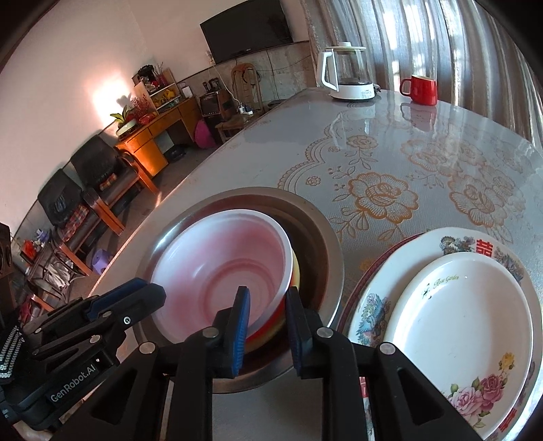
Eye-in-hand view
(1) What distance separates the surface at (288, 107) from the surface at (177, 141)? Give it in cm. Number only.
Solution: 279.5
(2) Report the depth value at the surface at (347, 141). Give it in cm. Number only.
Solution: 31.1
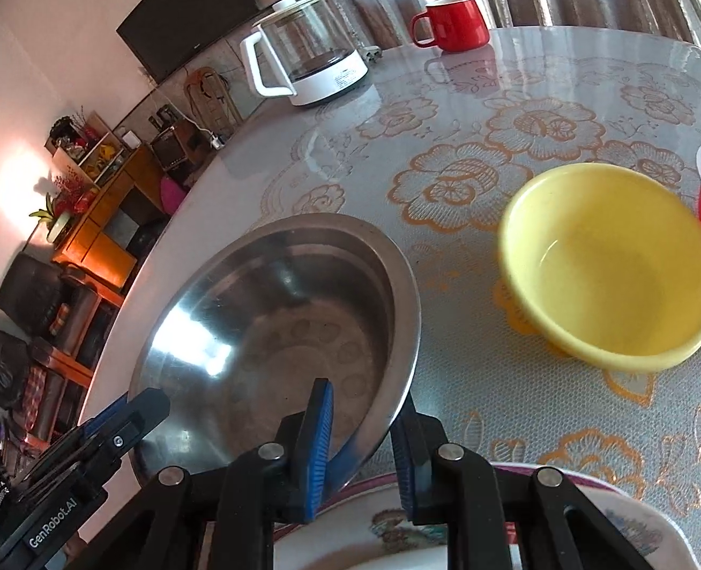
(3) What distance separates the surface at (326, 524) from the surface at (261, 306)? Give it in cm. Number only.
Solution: 13.4
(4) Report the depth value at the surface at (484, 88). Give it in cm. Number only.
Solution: 29.7
